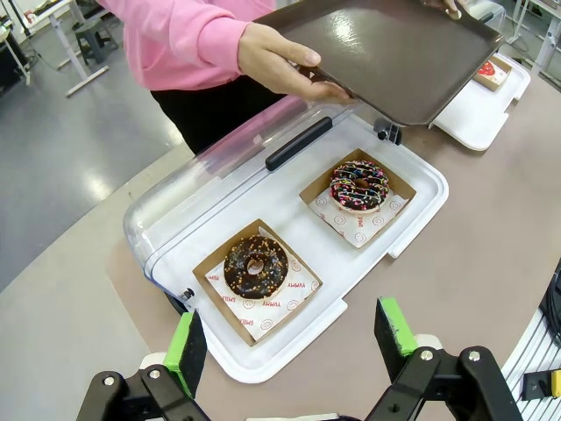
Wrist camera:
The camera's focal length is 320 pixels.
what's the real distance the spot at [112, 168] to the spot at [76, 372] That's roughly 4.1 feet.
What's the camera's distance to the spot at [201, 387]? About 1.3 feet from the camera.
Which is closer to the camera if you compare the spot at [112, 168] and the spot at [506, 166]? I'd say the spot at [506, 166].
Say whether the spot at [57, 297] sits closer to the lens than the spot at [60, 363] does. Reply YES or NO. NO
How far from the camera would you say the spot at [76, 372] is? 3.9 feet.
